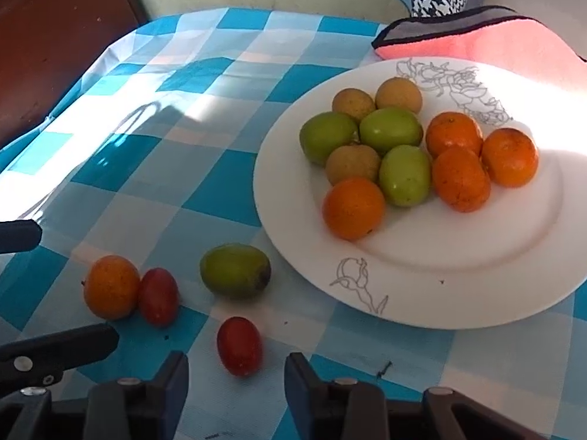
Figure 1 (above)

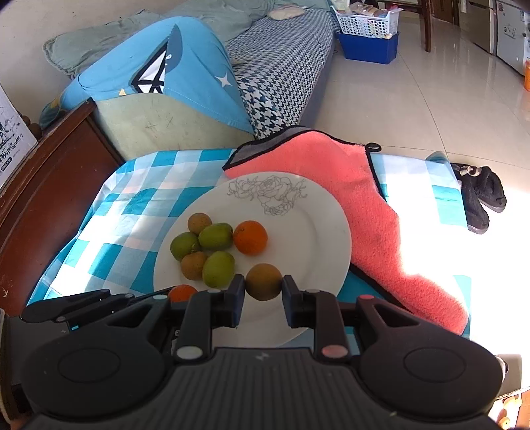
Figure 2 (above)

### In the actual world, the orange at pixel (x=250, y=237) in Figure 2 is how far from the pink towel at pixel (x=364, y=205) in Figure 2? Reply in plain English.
Just about 10.8 cm.

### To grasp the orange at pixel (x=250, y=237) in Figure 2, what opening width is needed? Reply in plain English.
My estimate is 3.3 cm.

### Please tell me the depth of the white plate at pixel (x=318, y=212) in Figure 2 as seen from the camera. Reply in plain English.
That's 23.6 cm.

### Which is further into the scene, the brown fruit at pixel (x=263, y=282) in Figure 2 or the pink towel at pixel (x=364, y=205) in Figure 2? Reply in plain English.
The more distant is the pink towel.

